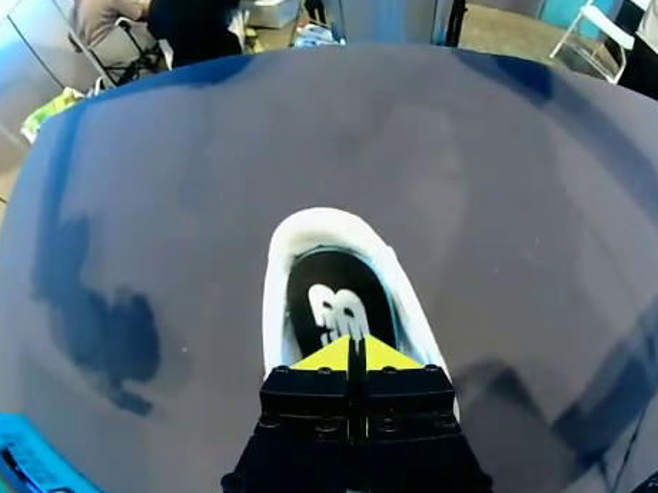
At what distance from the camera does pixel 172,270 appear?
27.8 cm
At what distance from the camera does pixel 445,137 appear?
27.8 cm
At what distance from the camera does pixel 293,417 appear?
7.5 cm
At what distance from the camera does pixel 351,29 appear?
62.0 cm
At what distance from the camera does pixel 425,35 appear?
59.2 cm
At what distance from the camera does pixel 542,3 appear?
121.3 cm
